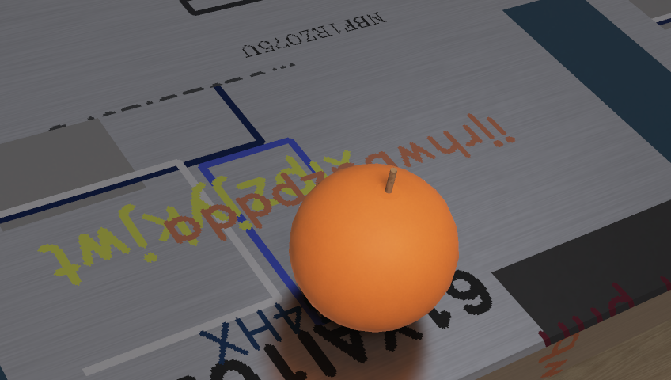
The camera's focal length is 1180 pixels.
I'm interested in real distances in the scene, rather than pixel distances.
Now find how far point column 299, row 222 is from point column 342, row 223. No need to be exact. Don't use digits. Answer: Two centimetres
What's the depth of point column 299, row 222 in this frame? No need to be exact. Don't use digits. Answer: Forty-two centimetres
Work out how far point column 661, row 191 is from point column 314, row 105. No need to be exact. Don't use digits. Answer: Sixteen centimetres
Which is nearer to us in this shot, point column 342, row 223 or point column 314, row 105? Answer: Point column 342, row 223
